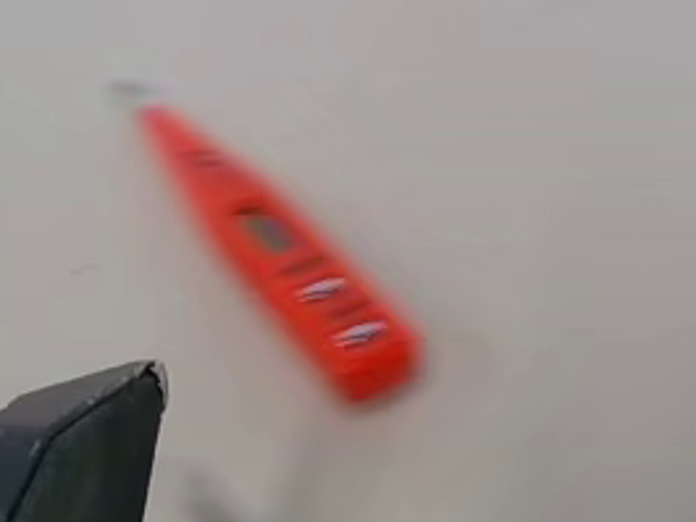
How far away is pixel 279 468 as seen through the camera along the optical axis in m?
0.17

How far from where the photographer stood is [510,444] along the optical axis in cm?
16.9

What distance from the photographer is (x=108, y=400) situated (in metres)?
0.09

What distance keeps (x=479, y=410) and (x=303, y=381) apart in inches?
1.22

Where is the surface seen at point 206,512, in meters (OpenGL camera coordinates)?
(-0.022, -0.040, -0.162)

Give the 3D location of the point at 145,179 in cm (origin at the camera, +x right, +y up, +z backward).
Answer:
(-4.2, 1.7, -22.4)

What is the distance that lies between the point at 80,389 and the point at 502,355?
0.11 meters

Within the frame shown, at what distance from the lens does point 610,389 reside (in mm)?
177

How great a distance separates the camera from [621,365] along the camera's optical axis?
0.18 m

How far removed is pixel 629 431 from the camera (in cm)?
17.0

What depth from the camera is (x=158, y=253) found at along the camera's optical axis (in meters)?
0.21

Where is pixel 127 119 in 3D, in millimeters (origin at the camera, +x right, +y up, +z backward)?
(-49, 31, -240)

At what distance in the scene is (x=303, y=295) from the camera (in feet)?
0.61

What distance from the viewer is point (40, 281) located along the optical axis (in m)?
0.20
